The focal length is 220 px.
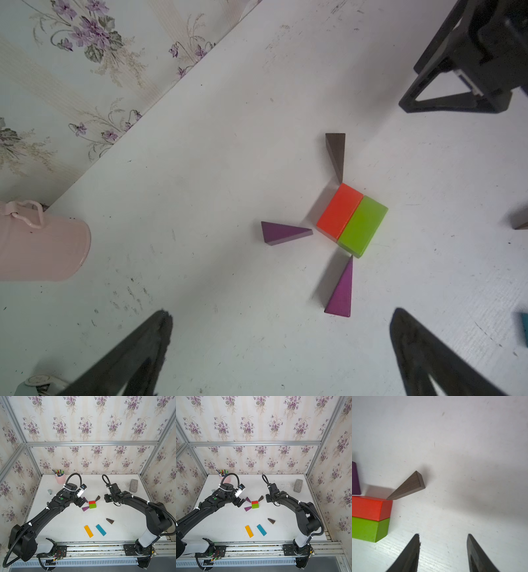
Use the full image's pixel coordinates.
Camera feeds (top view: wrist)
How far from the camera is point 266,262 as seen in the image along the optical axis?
289mm

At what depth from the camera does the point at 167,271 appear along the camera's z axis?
0.32m

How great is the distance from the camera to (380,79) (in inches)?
12.73

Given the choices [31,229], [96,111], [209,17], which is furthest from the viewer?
[209,17]

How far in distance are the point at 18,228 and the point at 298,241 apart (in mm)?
343

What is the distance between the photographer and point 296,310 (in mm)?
262

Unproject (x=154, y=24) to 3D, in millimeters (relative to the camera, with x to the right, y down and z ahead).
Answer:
(-186, -280, 393)

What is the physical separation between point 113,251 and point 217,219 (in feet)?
0.57

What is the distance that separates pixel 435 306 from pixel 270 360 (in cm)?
18.9

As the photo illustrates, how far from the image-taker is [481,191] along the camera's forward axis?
241 millimetres

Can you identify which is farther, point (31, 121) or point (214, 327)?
point (31, 121)

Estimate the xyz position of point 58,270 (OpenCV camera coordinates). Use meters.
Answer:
(-0.294, 0.098, 0.345)

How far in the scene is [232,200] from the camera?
329 mm

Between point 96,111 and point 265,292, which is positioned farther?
point 96,111

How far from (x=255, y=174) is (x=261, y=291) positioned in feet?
0.49

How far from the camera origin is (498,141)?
0.25m

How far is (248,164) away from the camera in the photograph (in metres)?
0.34
